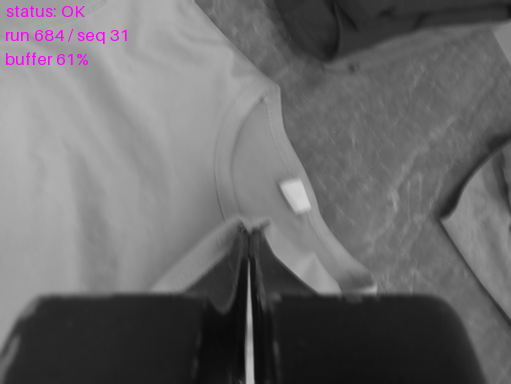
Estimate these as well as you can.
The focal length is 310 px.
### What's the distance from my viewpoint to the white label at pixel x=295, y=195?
About 24.8 centimetres.

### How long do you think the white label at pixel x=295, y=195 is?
I'd guess 2.7 centimetres.

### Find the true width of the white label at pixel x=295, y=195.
I'd put it at 1.6 centimetres.

